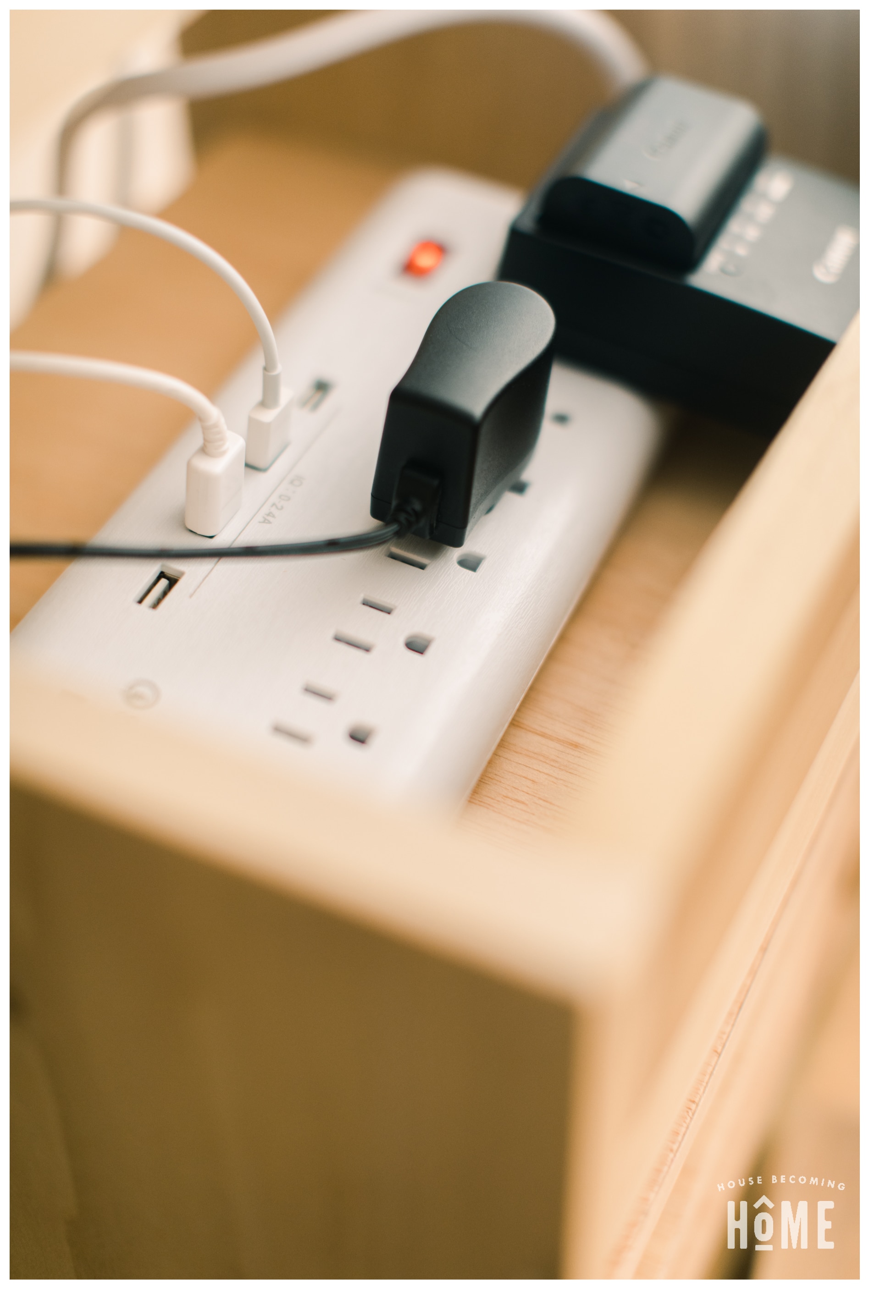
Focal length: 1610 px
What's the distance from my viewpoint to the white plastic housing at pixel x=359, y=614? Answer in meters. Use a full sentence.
The range from the camera to the white plastic housing at pixel x=359, y=614 is 0.442 metres.
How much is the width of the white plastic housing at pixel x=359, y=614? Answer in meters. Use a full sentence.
Edge to edge, the white plastic housing at pixel x=359, y=614 spans 0.117 metres.
